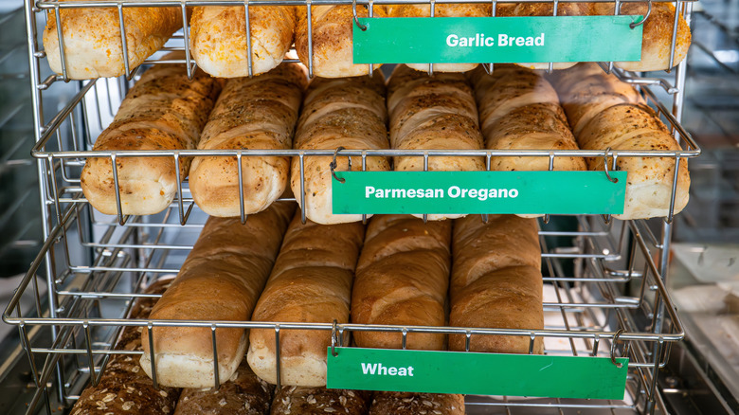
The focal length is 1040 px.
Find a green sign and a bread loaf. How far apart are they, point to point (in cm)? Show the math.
Green sign: at (477, 373), depth: about 73.5 cm
Bread loaf: at (215, 298), depth: about 78.9 cm
Difference across the image: about 20.0 cm
Depth difference = 78.9 - 73.5 = 5.4 cm
Total distance = sqrt(difference across the image^2 + depth difference^2) = sqrt(20.0^2 + 5.4^2) = 20.7 cm
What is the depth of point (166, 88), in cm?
86.7
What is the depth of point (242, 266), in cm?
83.7
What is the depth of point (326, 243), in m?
0.854
